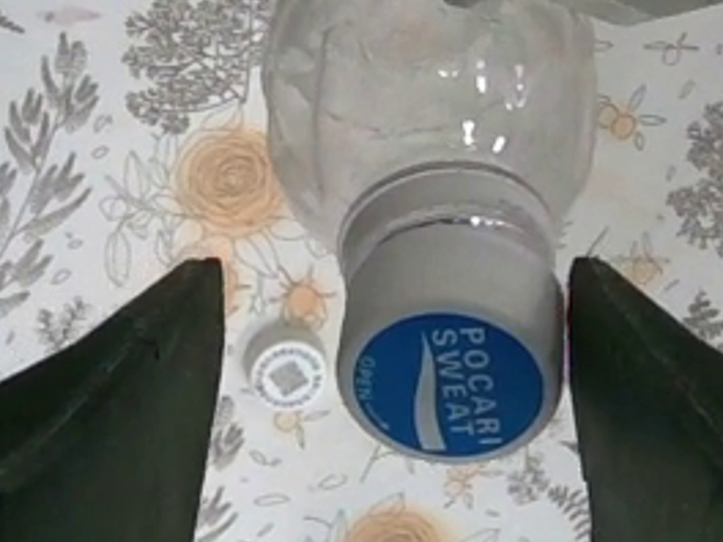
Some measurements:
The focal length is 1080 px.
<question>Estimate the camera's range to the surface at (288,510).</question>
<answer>43.8 centimetres.</answer>
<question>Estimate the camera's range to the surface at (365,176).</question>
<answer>15.8 centimetres.</answer>
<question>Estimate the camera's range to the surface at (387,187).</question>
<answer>15.1 centimetres.</answer>
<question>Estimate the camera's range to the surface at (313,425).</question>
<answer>42.6 centimetres.</answer>
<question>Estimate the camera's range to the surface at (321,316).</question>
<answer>40.9 centimetres.</answer>
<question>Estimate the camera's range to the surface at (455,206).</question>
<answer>14.4 centimetres.</answer>
